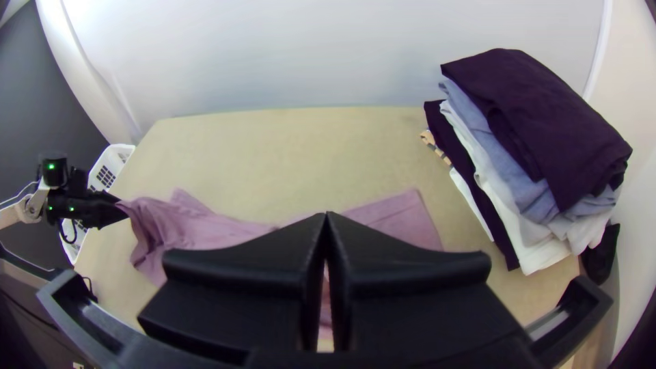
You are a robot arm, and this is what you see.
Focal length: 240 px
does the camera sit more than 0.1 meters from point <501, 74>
Yes

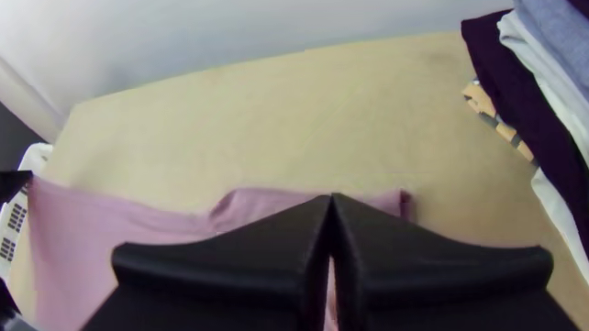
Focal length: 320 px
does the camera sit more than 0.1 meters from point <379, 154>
Yes

